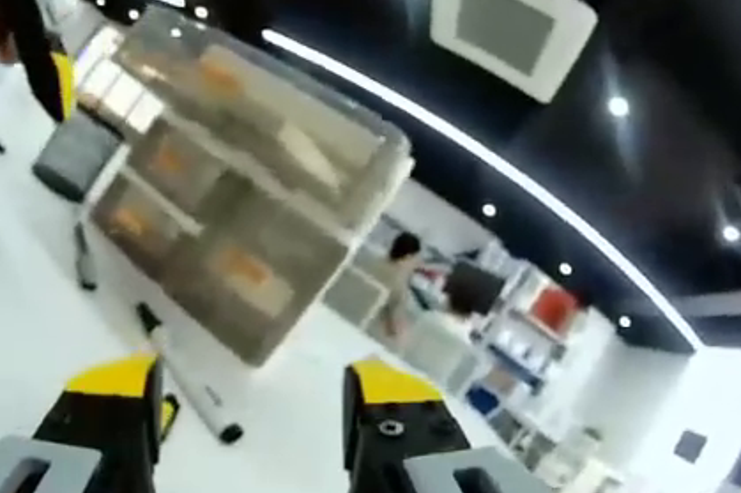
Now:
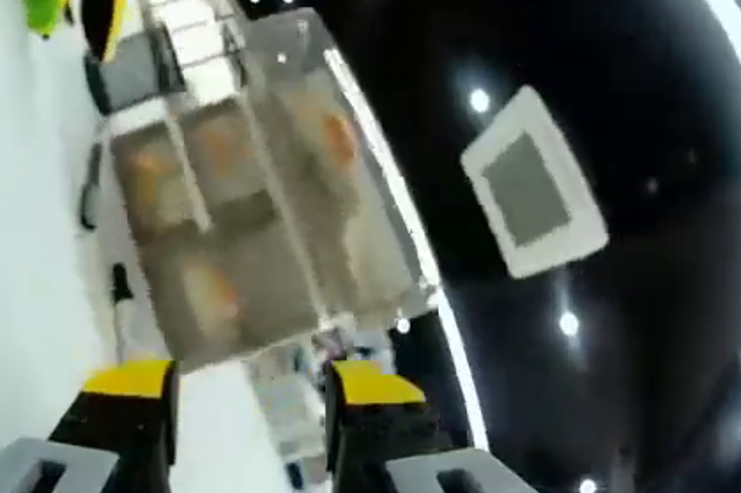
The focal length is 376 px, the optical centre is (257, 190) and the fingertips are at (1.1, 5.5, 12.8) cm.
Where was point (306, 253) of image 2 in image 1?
[287, 191]
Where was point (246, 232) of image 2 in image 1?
[235, 208]
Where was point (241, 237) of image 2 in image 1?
[235, 214]
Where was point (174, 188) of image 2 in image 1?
[157, 217]
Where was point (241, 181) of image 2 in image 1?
[205, 175]
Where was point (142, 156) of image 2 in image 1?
[121, 211]
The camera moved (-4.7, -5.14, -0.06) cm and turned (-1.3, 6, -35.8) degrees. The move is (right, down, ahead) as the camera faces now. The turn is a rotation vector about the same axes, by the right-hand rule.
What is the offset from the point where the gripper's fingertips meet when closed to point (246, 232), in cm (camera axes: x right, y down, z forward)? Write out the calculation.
Same point in image 1: (235, 208)
Lens distortion: small
Corrected for the turn = (235, 208) rotated by (1.3, -6, 35.8) degrees = (194, 172)
Parallax in y = 172 − 232 = -60 px
Pixels from centre = 172 − 190 = -18 px
Depth = (focal length × move down − pixels from centre × move ahead) / parallax = (376 × (-5.14) − (-18) × (-0.06)) / (-60) = (-1932.64 − 1.08) / (-60) = -1933.72 / (-60) = 32.2 cm
Right of the camera = (x − centre x) × depth / focal length = (246 − 257) × 32.2 / 376 = -0.9 cm
Down from the camera = (y − centre y) × depth / focal length = (232 − 190) × 32.2 / 376 = 3.6 cm
From the fingertips = (right, down, depth) − fingertips = (-0.9, 3.6, 32.2) − (1.1, 5.5, 12.8) = (-2.0, -1.9, 19.4) cm
Is that point where the fingertips would close? no
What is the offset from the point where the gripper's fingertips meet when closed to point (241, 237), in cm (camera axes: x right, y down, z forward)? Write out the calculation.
Same point in image 1: (235, 214)
Lens distortion: small
Corrected for the turn = (235, 214) rotated by (1.3, -6, 35.8) degrees = (190, 177)
Parallax in y = 177 − 237 = -60 px
Pixels from centre = 177 − 190 = -13 px
Depth = (focal length × move down − pixels from centre × move ahead) / parallax = (376 × (-5.14) − (-13) × (-0.06)) / (-60) = (-1932.64 − 0.78) / (-60) = -1933.42 / (-60) = 32.2 cm
Right of the camera = (x − centre x) × depth / focal length = (241 − 257) × 32.2 / 376 = -1.4 cm
Down from the camera = (y − centre y) × depth / focal length = (237 − 190) × 32.2 / 376 = 4.0 cm
From the fingertips = (right, down, depth) − fingertips = (-1.4, 4.0, 32.2) − (1.1, 5.5, 12.8) = (-2.5, -1.5, 19.4) cm
Is that point where the fingertips would close? no
